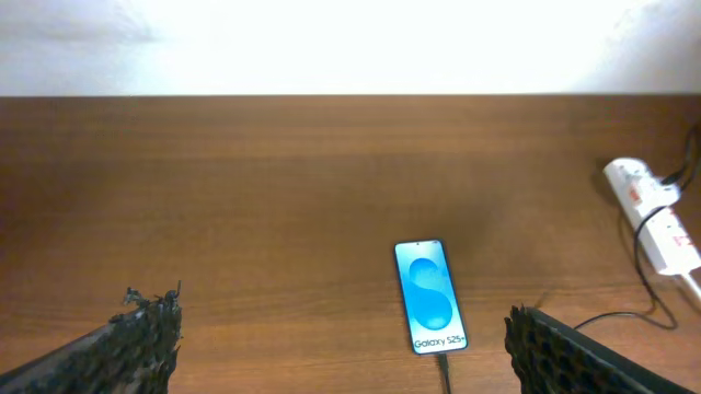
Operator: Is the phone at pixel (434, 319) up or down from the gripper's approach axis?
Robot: Down
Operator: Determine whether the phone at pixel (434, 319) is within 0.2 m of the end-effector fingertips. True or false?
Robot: False
